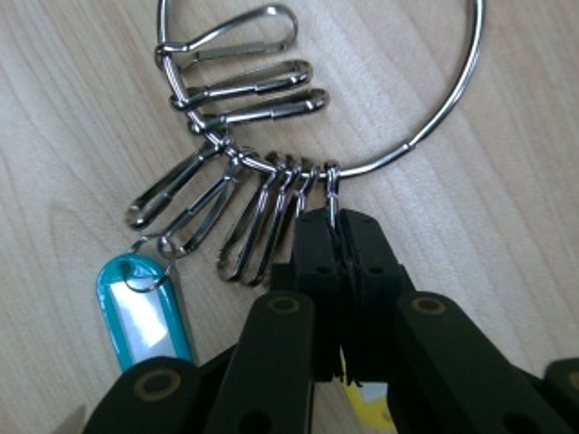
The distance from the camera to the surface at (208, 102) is 11.1 centimeters.
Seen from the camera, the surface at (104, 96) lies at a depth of 11.3 centimeters.
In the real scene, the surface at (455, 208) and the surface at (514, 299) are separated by 3.3 centimeters, point to point.
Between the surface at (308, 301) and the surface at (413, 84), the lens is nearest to the surface at (308, 301).
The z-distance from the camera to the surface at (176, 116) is 11.3 centimeters.
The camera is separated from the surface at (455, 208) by 11.3 centimeters.
